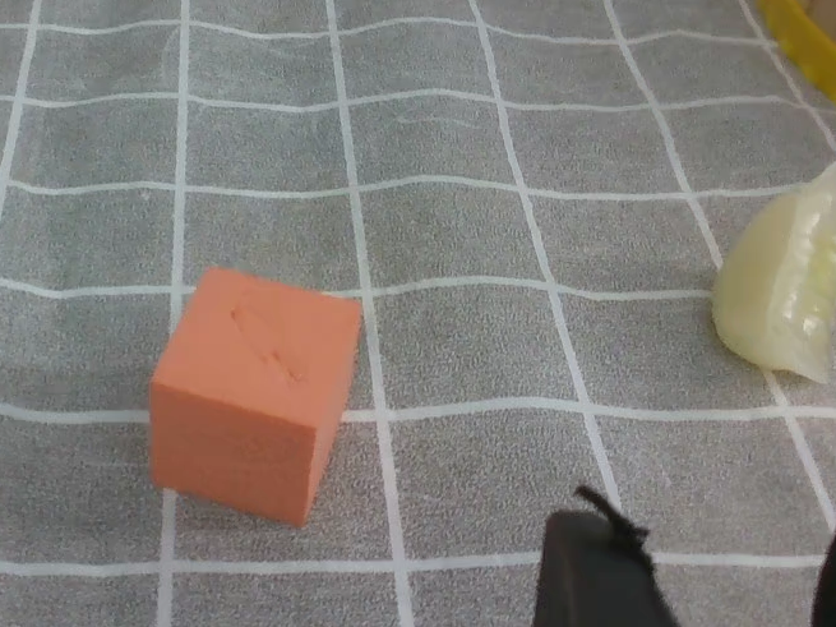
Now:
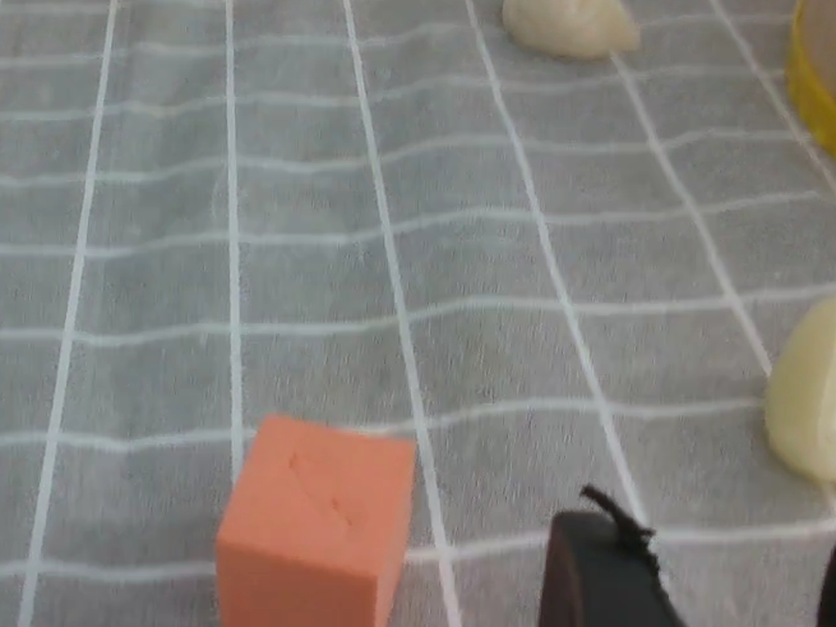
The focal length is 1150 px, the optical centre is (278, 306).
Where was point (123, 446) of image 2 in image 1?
[56, 294]
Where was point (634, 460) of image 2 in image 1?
[580, 339]
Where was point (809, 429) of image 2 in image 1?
[757, 320]
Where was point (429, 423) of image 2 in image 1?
[375, 292]
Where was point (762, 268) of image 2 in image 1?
[719, 167]
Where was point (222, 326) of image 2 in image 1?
[166, 184]
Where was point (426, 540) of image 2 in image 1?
[366, 403]
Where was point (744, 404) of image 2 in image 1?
[693, 294]
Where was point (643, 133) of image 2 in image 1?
[610, 29]
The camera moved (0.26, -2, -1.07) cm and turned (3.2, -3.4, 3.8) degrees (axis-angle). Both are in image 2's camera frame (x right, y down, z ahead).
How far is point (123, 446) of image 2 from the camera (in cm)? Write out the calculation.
In image 1: (56, 294)
Lens distortion: small
With the camera's turn undone = (56, 294) rotated by (-3.2, 3.4, -3.8) degrees = (128, 370)
Shift in y = 370 - 446 = -76 px
Pixels from centre = 370 - 306 = 64 px
Depth = (focal length × move down - pixels from centre × move ahead) / shift = (1150 × (-2) - 64 × (-1.07)) / (-76) = (-2300 - (-68.48)) / (-76) = -2231.52 / (-76) = 29.4 cm
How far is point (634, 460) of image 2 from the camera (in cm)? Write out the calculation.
In image 1: (580, 339)
Lens distortion: small
With the camera's turn undone = (580, 339) rotated by (-3.2, 3.4, -3.8) degrees = (659, 382)
Shift in y = 382 - 460 = -78 px
Pixels from centre = 382 - 306 = 76 px
Depth = (focal length × move down - pixels from centre × move ahead) / shift = (1150 × (-2) - 76 × (-1.07)) / (-78) = (-2300 - (-81.32)) / (-78) = -2218.68 / (-78) = 28.4 cm
